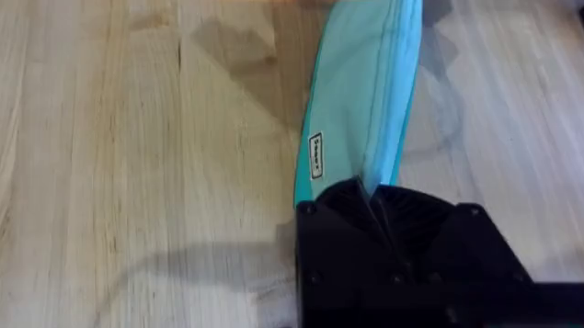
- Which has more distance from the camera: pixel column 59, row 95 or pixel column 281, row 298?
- Pixel column 59, row 95 is more distant.
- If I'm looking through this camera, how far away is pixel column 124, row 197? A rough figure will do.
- Roughly 27 centimeters from the viewpoint.
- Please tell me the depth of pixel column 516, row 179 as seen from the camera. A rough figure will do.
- It's 29 centimeters away.
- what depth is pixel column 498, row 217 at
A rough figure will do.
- The camera is 28 centimeters from pixel column 498, row 217.
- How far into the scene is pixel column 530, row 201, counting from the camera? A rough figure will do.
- Roughly 29 centimeters from the viewpoint.
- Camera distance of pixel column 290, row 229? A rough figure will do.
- Around 27 centimeters.
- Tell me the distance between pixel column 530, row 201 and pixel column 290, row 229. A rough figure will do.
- Straight line: 21 centimeters.
